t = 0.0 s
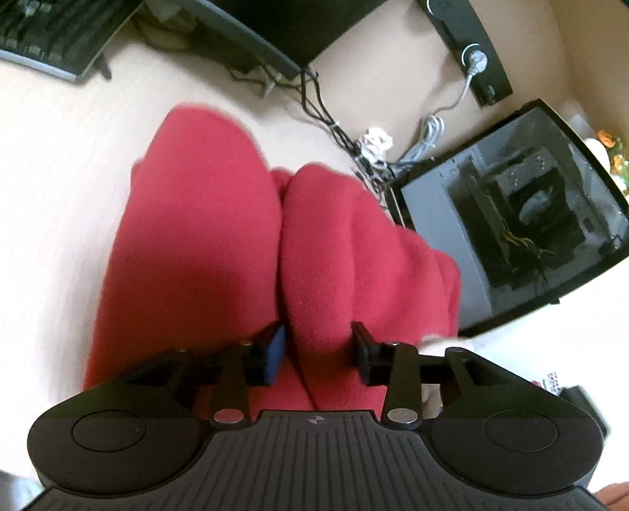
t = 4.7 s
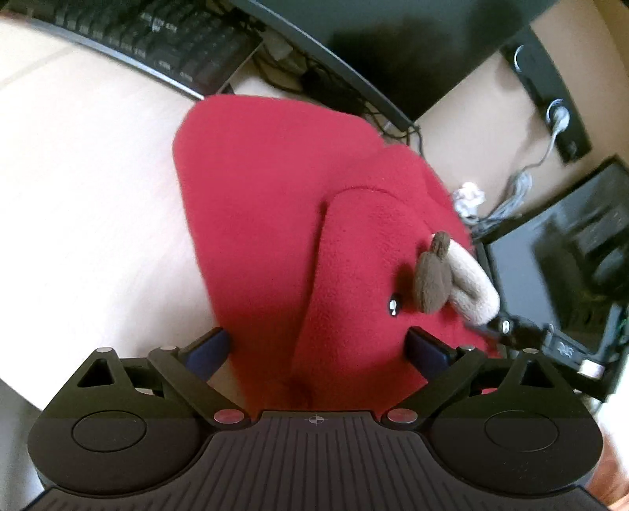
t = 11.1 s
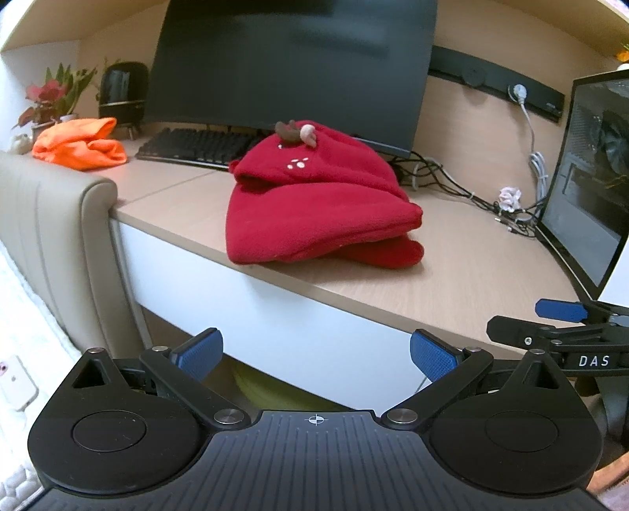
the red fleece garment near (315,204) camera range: 29.5 centimeters.
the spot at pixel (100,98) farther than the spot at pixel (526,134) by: 18.3 centimeters.
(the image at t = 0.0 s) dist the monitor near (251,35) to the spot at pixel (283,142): 17.8 centimeters.
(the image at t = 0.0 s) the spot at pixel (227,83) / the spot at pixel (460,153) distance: 45.7 centimeters.
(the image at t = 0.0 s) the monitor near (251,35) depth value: 21.7 centimeters.
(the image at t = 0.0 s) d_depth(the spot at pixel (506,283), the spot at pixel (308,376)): 26.9 centimeters.
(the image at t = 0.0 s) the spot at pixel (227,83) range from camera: 34.5 centimeters.
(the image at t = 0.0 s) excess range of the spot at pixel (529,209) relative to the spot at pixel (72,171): 26.0 centimeters.
